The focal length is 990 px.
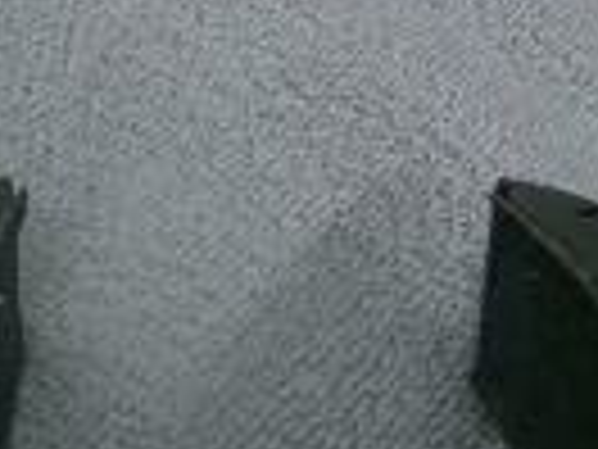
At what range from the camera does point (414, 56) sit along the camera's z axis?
5.03 inches

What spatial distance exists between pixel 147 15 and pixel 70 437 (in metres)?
0.056

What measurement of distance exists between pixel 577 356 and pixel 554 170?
0.044 m

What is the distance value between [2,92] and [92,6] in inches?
0.74

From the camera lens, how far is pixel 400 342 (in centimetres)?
10.2

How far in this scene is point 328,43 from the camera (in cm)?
12.6

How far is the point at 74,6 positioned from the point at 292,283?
46 mm

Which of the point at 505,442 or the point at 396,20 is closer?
the point at 505,442

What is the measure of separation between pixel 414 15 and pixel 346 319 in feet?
0.163

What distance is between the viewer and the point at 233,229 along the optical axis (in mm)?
104

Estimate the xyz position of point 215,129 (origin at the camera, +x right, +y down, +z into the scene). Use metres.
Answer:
(-0.010, -0.011, 0.112)

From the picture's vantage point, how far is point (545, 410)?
0.285ft

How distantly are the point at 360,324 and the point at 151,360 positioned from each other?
2.2 centimetres

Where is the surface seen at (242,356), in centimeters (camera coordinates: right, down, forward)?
(-0.6, 1.3, 9.8)

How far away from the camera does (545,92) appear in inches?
5.09

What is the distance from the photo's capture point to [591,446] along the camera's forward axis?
0.263 feet

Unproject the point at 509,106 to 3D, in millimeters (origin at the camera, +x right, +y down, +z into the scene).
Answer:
(25, -15, 126)

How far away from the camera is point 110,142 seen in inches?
4.25

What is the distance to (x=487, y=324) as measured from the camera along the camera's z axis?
3.83 inches

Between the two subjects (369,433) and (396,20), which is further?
(396,20)
